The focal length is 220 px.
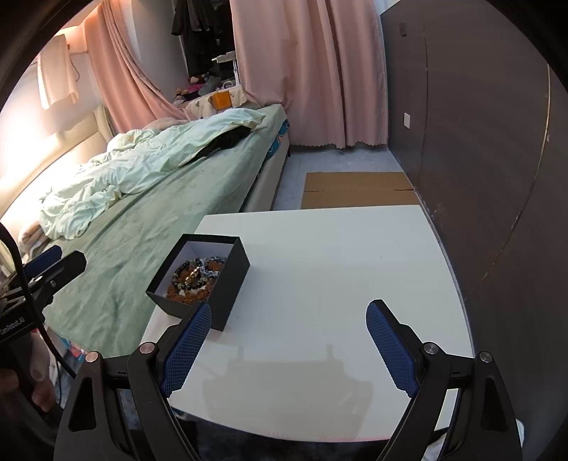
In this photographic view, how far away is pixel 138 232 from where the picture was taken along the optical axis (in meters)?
0.46

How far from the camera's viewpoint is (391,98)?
119.6 centimetres

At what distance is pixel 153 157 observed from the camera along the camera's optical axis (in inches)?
30.43

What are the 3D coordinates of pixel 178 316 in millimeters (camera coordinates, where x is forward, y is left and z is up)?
(265, 151, -100)

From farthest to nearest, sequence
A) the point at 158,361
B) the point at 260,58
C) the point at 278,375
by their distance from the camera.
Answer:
1. the point at 260,58
2. the point at 278,375
3. the point at 158,361

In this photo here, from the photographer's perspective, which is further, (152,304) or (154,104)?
(154,104)

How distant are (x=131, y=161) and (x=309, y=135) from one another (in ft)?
4.15

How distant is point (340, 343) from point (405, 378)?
16.9 centimetres

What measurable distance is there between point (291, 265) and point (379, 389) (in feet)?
0.67

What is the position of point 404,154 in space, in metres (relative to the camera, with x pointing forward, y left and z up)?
(1.218, -0.777, 0.594)

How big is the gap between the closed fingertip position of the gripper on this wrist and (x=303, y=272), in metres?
0.17

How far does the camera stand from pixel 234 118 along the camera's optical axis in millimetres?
786

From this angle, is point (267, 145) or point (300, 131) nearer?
point (267, 145)

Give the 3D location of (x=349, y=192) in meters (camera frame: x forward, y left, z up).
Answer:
(1.186, -0.356, 0.294)

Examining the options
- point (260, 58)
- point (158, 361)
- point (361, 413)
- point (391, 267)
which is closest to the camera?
point (158, 361)

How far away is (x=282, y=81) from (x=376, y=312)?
1656 mm

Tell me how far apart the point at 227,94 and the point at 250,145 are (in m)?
0.83

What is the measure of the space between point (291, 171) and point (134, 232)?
1.20 metres

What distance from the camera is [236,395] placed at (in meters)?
0.19

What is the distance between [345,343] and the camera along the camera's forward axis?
0.22 meters

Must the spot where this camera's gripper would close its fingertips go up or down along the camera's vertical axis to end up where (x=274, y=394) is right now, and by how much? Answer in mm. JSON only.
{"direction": "down", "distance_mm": 121}

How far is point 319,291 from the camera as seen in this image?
274 millimetres

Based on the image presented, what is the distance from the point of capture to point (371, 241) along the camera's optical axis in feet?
1.04

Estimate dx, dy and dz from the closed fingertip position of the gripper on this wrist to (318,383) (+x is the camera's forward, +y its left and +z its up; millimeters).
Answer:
(62, -31, -108)

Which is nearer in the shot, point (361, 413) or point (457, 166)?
point (361, 413)

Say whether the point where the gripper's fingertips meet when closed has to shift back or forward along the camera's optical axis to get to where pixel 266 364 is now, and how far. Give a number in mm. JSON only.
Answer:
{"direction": "forward", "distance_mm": 87}

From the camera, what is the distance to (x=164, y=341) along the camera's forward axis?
7.1 centimetres
